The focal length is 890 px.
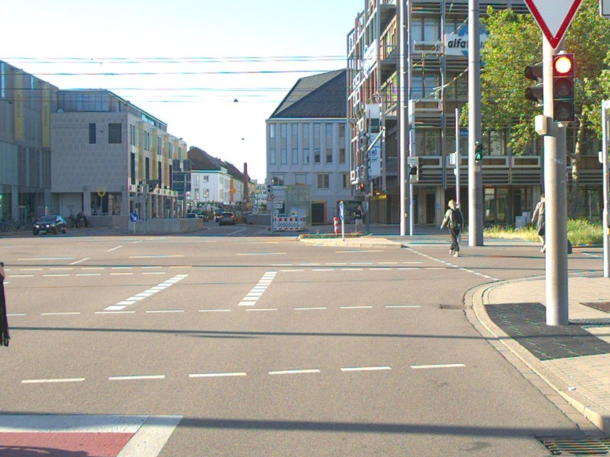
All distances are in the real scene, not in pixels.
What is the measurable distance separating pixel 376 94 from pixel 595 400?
63.4 meters

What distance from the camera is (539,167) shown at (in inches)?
2623

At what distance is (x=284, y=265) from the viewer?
22239 millimetres

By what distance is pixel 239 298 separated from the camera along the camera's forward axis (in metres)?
14.5

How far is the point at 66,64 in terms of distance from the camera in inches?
1337

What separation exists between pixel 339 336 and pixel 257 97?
2740 centimetres

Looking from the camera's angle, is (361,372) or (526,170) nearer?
(361,372)

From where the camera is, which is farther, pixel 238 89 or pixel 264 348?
pixel 238 89

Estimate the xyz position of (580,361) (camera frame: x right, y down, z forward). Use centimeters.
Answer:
(265, 122, 844)

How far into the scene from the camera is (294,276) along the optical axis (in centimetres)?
1903

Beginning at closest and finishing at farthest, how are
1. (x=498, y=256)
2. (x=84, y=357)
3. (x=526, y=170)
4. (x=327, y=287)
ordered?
(x=84, y=357)
(x=327, y=287)
(x=498, y=256)
(x=526, y=170)

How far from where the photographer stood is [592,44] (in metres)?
58.8

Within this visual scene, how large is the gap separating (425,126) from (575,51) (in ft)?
44.2

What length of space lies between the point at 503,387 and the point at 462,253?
18.1m

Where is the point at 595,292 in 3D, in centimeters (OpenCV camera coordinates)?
(487, 103, 1469)

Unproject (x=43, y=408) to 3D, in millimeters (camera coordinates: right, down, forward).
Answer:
(-1969, 1291, 6935)

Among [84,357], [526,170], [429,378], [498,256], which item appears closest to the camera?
[429,378]

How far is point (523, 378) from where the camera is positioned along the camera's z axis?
25.5 feet

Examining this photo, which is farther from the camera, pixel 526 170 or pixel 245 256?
pixel 526 170

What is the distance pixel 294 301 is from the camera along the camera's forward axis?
14.1 m

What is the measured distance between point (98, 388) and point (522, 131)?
187ft

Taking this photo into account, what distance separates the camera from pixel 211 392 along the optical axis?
741 centimetres

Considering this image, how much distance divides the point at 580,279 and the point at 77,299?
30.9ft
